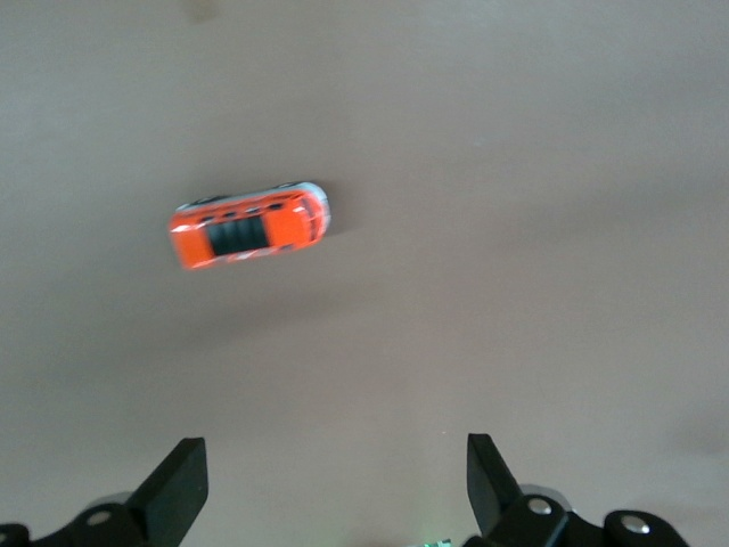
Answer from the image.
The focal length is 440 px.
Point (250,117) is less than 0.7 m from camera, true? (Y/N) Y
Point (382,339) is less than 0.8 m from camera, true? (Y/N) Y
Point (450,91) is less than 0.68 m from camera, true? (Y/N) Y
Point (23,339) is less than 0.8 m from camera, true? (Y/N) Y
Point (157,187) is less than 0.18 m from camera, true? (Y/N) N
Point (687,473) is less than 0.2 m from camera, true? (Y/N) N
